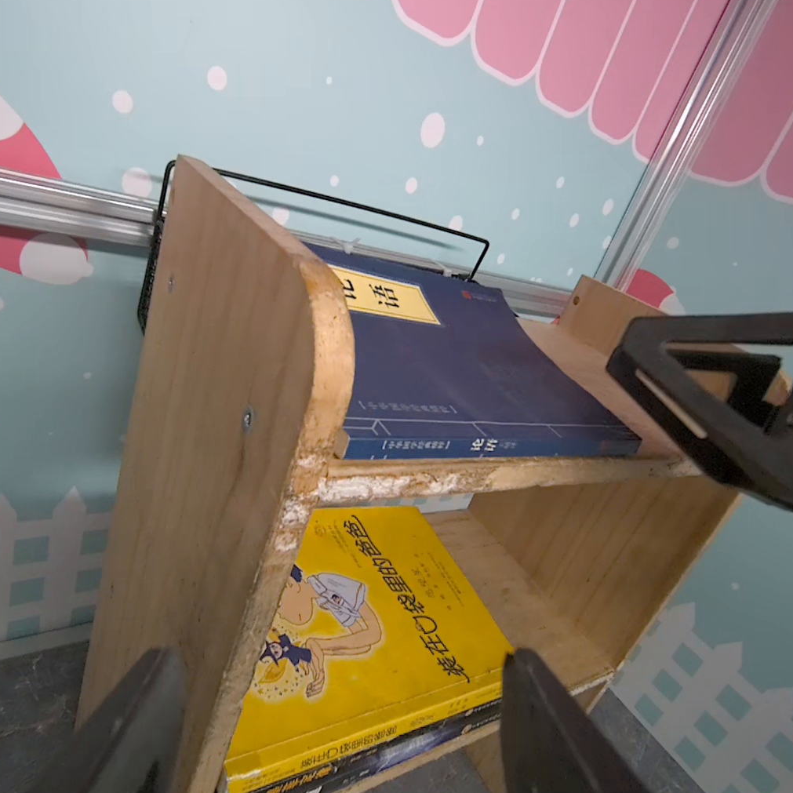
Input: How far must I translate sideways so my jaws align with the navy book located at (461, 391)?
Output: 2.2 in to the right
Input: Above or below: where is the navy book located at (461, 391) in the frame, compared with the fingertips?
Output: above
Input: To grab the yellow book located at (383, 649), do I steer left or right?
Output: right
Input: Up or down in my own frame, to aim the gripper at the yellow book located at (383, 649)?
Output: down
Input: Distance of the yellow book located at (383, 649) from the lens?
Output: 12.5 in
